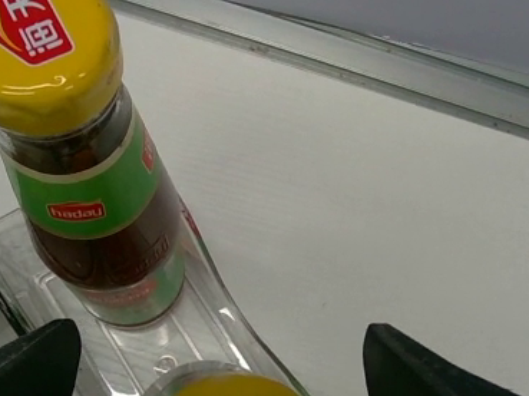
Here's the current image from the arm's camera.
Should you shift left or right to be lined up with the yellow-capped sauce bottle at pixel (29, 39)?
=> Left, as far as I can tell.
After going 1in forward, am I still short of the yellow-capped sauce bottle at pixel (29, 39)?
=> no
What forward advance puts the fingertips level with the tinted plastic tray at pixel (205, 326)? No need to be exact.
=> Something like 3in.
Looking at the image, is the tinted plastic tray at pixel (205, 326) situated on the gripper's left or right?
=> That's left.
